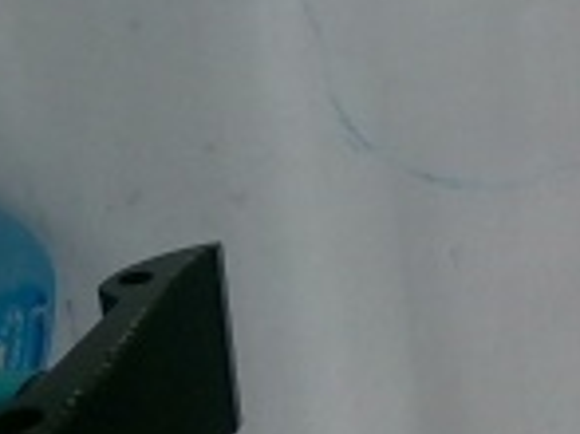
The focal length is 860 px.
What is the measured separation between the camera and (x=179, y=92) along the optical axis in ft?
0.630

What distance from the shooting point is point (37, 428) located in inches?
2.80

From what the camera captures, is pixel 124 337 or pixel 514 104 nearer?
pixel 124 337

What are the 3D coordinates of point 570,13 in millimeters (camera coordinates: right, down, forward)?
(63, -46, 186)

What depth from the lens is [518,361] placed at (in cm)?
19.4

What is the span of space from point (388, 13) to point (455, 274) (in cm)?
6.0

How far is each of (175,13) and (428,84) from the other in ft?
0.181

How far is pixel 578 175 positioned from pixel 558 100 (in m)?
0.018

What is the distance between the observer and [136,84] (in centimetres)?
19.2

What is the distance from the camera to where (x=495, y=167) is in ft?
0.623

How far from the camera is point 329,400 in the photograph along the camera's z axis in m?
0.196

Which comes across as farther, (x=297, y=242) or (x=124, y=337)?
(x=297, y=242)

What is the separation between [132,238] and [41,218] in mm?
19

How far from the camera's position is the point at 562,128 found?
0.188m

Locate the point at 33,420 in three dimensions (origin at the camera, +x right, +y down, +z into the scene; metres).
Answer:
(-0.020, 0.016, 0.074)

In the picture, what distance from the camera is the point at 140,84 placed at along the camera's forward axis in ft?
0.630

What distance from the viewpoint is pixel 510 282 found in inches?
7.57

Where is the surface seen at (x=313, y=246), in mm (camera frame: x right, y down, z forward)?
(6, 7, 193)

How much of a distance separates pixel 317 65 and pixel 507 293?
6.7 cm

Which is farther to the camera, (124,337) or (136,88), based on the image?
(136,88)

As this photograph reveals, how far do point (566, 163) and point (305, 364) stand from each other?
0.075 meters
